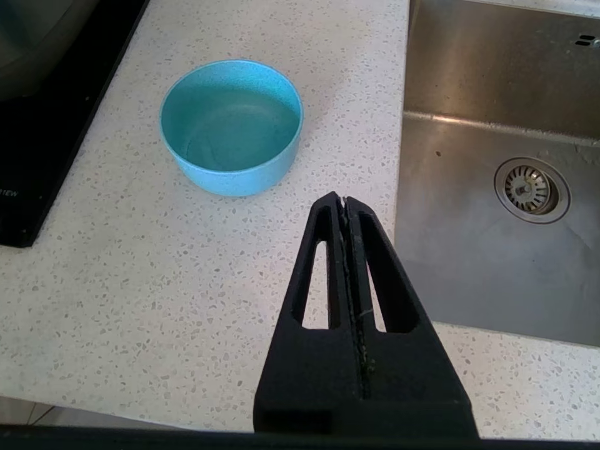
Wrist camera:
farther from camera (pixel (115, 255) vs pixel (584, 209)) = pixel (584, 209)
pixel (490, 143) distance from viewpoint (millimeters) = 566
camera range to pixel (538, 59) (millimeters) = 484
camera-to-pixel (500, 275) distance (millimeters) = 474
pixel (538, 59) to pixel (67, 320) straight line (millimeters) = 575
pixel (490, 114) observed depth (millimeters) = 559
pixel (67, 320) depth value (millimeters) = 318
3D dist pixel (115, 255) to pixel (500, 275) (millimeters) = 418
